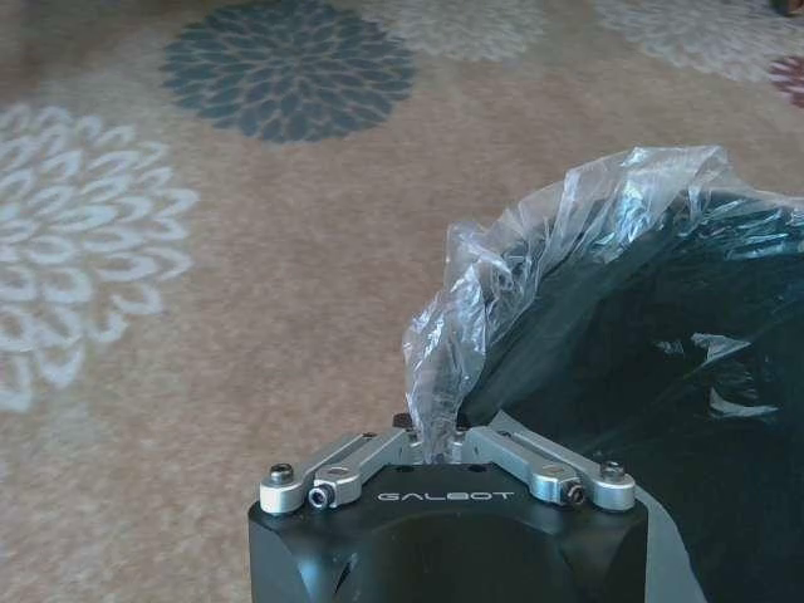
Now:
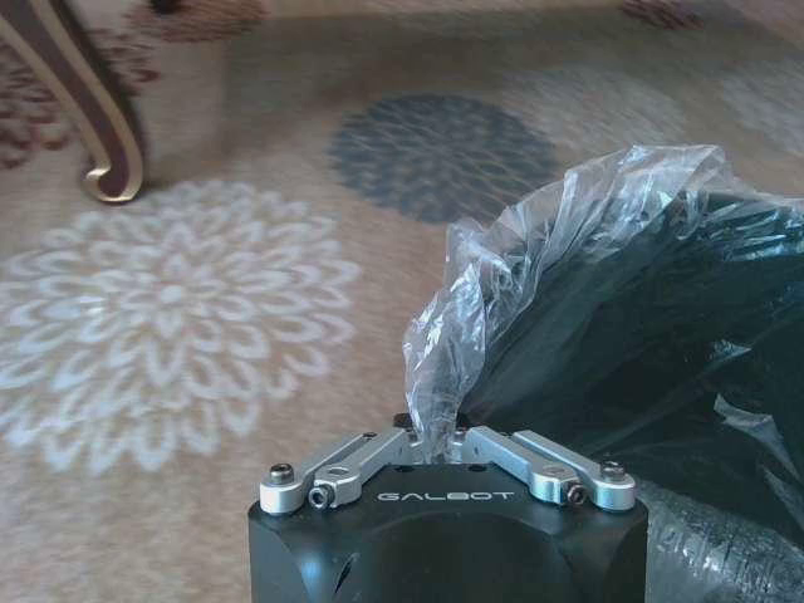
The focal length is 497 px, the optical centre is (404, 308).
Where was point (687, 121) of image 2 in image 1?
[548, 22]
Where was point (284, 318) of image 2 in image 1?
[110, 256]
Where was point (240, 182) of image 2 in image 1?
[52, 106]
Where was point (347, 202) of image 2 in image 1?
[182, 124]
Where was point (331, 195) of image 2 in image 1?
[163, 117]
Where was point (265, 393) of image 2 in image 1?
[89, 338]
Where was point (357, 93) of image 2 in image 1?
out of view
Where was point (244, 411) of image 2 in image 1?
[64, 360]
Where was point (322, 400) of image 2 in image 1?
[155, 338]
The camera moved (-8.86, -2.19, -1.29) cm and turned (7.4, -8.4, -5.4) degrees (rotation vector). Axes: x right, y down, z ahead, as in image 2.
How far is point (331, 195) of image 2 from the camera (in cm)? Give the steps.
Match in image 1: (163, 117)
Lens distortion: small
With the camera's turn undone = (163, 117) rotated by (-7.4, 8.4, 5.4) degrees = (269, 179)
Shift in x = 269 - 331 = -62 px
Pixels from centre = 269 - 404 = -135 px
Depth = (focal length * move right - pixels from centre * move ahead) / shift = (497 * (-8.86) - (-135) * (-1.29)) / (-62) = (-4403.42 - 174.15) / (-62) = -4577.57 / (-62) = 73.8 cm
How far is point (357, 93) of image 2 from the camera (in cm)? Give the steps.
Match in image 1: out of view, so can't triangulate
Estimated depth: about 92.0 cm
